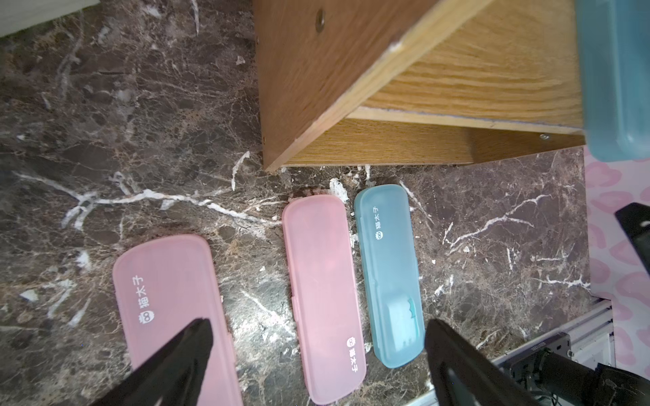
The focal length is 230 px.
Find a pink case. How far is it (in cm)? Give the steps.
Position in the image: (315, 220)
Edge pixels: (292, 303), (356, 295)
Size in pixels = √((356 − 292)² + (303 − 295)²) = 64 px
True size ≈ 7.7 cm
Depth = focal length × true size ÷ size in pixels = 230 × 7.7 ÷ 64 = 27.7 cm
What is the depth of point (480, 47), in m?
0.12
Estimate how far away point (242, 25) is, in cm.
24.3
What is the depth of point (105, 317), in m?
0.20
